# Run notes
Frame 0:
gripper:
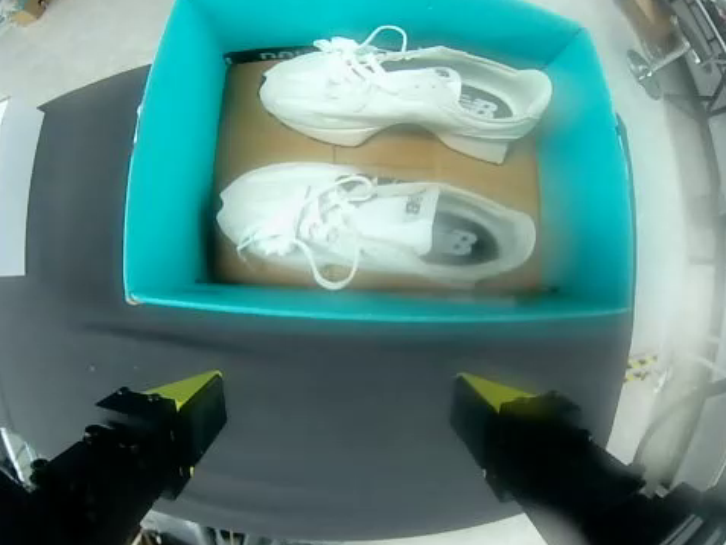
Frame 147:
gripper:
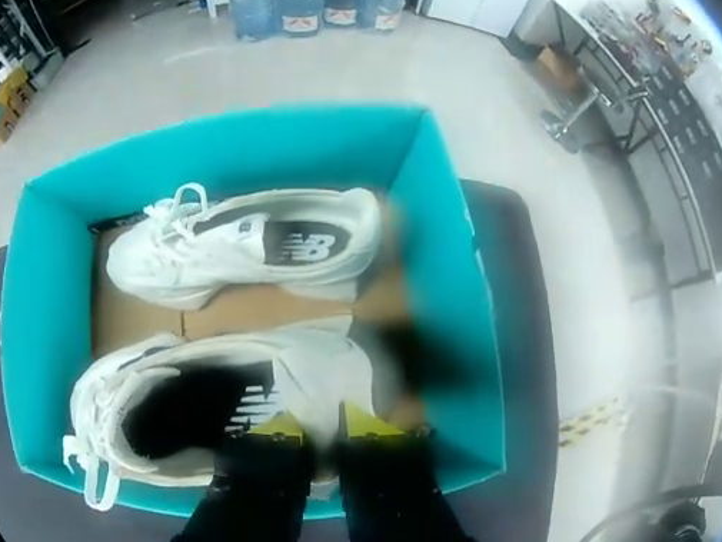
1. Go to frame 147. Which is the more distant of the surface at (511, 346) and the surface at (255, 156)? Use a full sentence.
Of the surface at (511, 346) and the surface at (255, 156), the more remote from the camera is the surface at (511, 346).
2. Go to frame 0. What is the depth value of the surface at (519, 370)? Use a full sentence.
The range from the camera to the surface at (519, 370) is 0.367 m.
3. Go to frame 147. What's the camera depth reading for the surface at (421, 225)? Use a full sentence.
As far as I can tell, the surface at (421, 225) is 0.275 m from the camera.
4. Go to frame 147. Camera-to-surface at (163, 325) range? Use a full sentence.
From where the picture was taken, the surface at (163, 325) is about 0.281 m away.
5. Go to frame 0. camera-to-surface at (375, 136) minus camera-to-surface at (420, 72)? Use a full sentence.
The front-to-back separation from the surface at (420, 72) back to the surface at (375, 136) is 0.098 m.
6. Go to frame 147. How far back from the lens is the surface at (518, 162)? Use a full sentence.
The distance from the camera to the surface at (518, 162) is 1.402 m.
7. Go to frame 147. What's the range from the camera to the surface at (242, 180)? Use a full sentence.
The z-distance from the camera to the surface at (242, 180) is 0.277 m.
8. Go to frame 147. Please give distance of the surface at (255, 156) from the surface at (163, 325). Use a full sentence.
The actual distance between the surface at (255, 156) and the surface at (163, 325) is close to 0.208 m.
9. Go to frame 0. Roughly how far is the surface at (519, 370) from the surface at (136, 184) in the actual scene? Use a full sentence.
A string stretched from the surface at (519, 370) to the surface at (136, 184) would measure 0.449 m.
